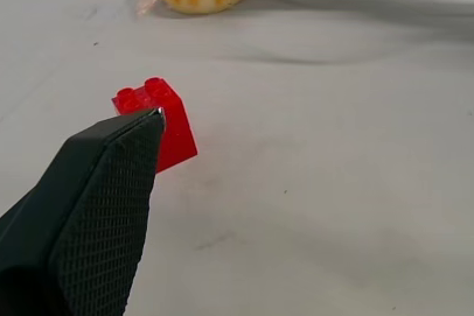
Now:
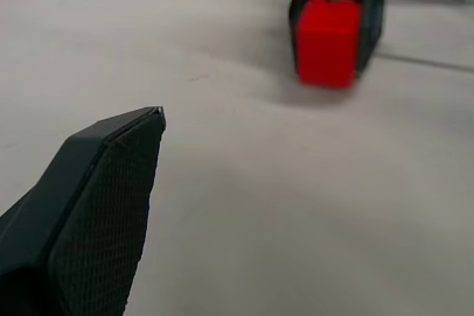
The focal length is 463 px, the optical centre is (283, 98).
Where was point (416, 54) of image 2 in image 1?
out of view
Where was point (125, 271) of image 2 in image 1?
on the gripper
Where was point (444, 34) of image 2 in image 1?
out of view
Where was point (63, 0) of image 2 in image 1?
[3, 115]
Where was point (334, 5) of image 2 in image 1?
moved
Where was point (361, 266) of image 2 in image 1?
out of view
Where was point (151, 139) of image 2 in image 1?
on the gripper
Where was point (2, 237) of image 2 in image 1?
on the gripper
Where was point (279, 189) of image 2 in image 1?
out of view
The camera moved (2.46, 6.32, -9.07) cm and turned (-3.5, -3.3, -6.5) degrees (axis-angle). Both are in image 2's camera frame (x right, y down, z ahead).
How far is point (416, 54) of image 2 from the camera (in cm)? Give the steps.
Match in image 1: out of view, so can't triangulate
Depth: about 31.1 cm
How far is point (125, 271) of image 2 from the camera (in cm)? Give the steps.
Match in image 1: it moves with the camera, so can't triangulate
Depth: about 7.7 cm
